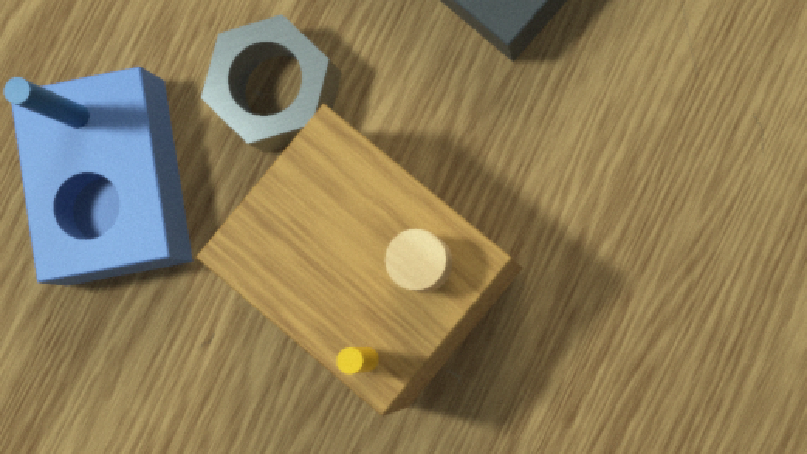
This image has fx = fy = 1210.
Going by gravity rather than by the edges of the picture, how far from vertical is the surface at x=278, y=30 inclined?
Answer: 90 deg
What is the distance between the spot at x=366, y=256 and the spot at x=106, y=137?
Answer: 10.5 cm
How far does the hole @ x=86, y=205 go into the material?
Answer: 1.5 cm
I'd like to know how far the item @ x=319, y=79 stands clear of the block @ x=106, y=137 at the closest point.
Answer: 1.8 cm
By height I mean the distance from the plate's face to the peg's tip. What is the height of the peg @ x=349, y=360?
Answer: 2.4 cm
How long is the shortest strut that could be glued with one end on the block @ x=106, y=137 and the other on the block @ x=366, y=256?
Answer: 1.8 cm
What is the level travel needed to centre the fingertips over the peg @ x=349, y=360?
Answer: 6.3 cm
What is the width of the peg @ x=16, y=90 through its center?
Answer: 0.8 cm
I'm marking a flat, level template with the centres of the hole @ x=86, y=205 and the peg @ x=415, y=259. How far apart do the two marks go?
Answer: 11.7 cm
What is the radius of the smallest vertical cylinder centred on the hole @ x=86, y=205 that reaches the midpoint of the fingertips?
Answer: 17.1 cm
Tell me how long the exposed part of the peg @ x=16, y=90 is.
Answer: 4.2 cm
